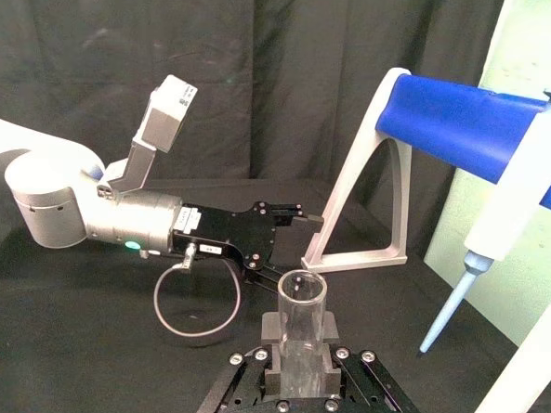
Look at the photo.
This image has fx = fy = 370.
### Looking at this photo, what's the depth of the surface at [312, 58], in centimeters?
74.9 centimetres

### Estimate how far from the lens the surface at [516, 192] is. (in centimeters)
25.1 centimetres

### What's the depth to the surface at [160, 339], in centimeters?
37.9 centimetres

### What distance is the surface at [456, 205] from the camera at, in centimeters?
87.4 centimetres

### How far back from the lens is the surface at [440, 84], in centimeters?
36.9 centimetres

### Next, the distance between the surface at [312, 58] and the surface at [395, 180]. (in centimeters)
37.2 centimetres

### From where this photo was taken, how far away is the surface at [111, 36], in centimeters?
65.4 centimetres

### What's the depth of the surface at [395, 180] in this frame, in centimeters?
50.7 centimetres

